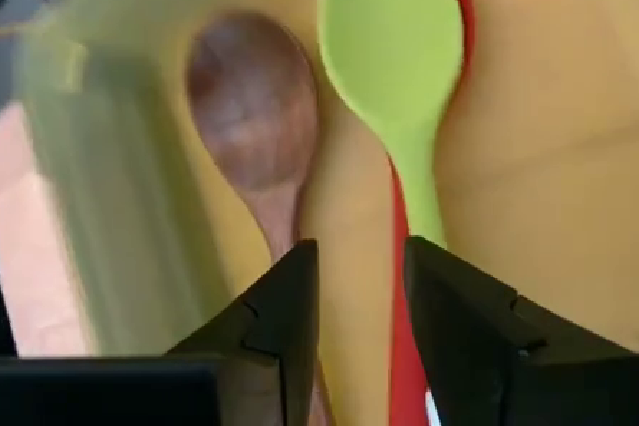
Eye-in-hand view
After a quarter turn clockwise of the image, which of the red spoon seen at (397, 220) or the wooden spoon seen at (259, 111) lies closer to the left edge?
the red spoon
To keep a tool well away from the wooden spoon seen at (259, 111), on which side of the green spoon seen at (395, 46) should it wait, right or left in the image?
right
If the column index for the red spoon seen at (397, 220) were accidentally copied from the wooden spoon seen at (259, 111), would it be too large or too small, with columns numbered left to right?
too small
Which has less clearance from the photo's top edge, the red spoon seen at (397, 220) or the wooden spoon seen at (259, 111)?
the wooden spoon
